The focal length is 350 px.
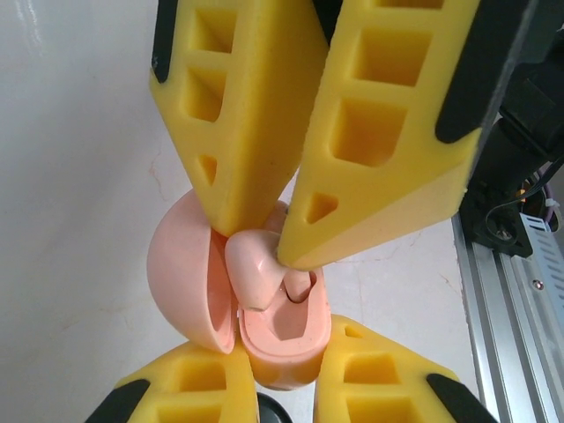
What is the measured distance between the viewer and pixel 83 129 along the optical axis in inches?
10.29

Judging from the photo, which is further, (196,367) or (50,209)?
(50,209)

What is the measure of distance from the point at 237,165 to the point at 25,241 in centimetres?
19.1

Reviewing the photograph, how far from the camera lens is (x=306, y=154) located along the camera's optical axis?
60 millimetres

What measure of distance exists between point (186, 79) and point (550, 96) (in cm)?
32.8

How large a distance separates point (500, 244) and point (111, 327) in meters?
0.33

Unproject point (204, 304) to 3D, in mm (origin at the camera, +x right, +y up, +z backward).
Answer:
(-14, -17, -60)

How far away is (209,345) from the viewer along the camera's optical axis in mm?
66

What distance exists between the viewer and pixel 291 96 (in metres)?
0.08

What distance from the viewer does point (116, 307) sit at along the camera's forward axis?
0.19m

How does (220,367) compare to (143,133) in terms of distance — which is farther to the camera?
(143,133)

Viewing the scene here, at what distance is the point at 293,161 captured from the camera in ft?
0.30

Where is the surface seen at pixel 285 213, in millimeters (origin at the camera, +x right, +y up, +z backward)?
(1, -1, -90)

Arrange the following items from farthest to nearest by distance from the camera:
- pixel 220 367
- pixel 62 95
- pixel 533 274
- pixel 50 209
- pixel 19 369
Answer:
pixel 533 274
pixel 62 95
pixel 50 209
pixel 19 369
pixel 220 367

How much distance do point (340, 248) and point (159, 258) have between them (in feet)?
0.12

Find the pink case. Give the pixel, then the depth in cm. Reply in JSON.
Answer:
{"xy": [291, 333], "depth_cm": 7.3}

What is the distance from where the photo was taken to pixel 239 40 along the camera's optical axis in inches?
2.55

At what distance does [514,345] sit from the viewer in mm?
264
